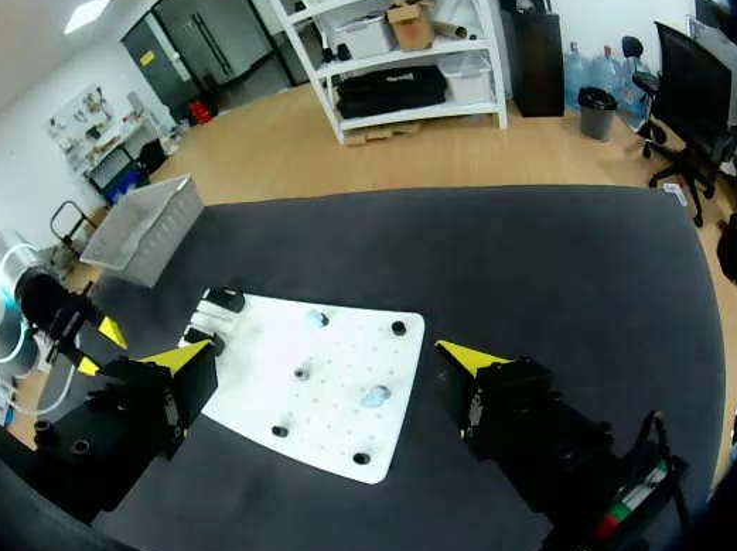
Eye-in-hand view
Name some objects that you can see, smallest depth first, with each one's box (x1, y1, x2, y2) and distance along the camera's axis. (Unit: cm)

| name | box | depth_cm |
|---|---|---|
| white perforated board | [190, 295, 424, 485] | 25.3 |
| white plastic storage box | [81, 177, 204, 287] | 64.4 |
| black cabinet | [501, 10, 564, 117] | 113.4 |
| white metal shelf | [317, 37, 489, 78] | 132.5 |
| white plastic storage box | [335, 13, 396, 58] | 138.0 |
| white plastic storage box | [439, 55, 494, 105] | 146.1 |
| white metal shelf | [340, 99, 498, 131] | 164.6 |
| black bag | [337, 65, 446, 119] | 177.1 |

